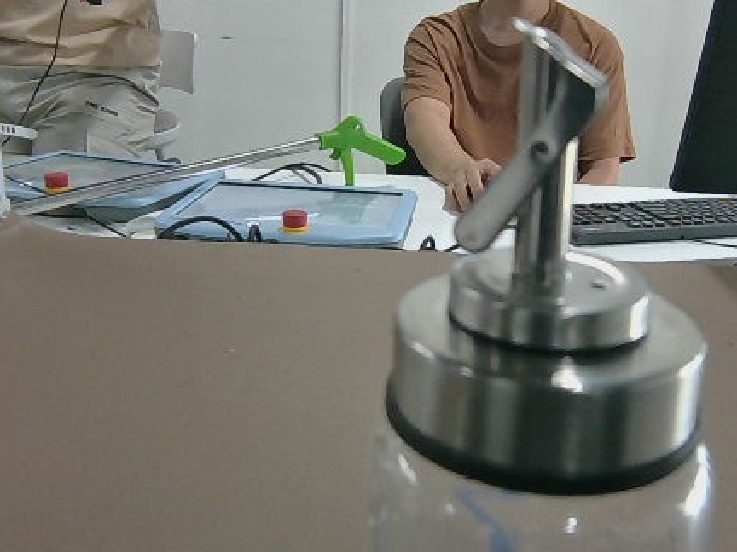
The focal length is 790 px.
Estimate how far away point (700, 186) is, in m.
0.776
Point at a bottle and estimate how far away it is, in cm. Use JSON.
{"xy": [541, 501], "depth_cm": 10.7}
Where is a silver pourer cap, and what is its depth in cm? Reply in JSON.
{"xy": [548, 375], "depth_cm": 10.7}
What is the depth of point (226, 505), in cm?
33.5
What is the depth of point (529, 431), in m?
0.106
